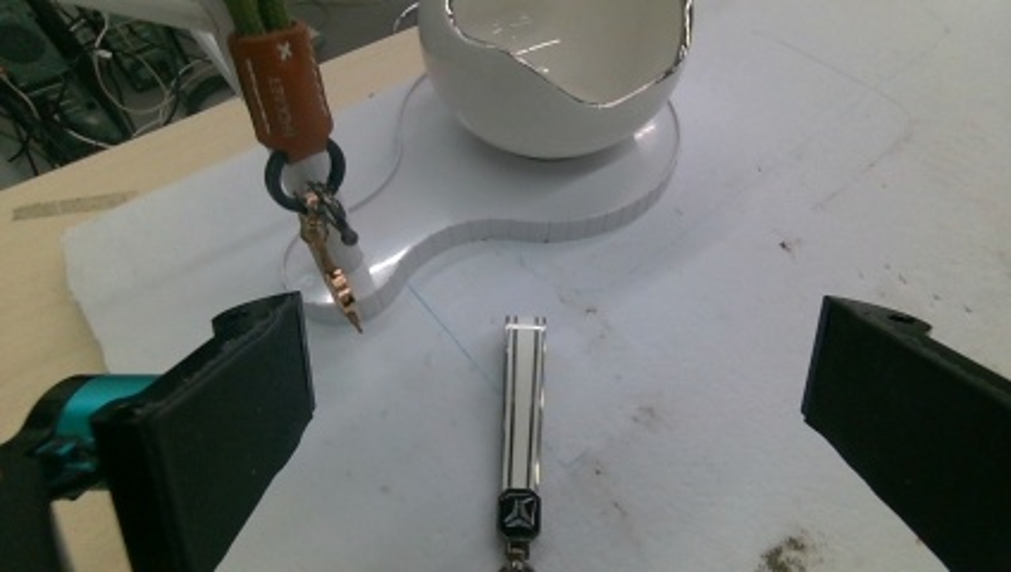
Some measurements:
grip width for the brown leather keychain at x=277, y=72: 21 mm
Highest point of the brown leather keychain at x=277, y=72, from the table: 133 mm
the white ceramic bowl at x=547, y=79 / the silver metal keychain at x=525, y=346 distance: 113 mm
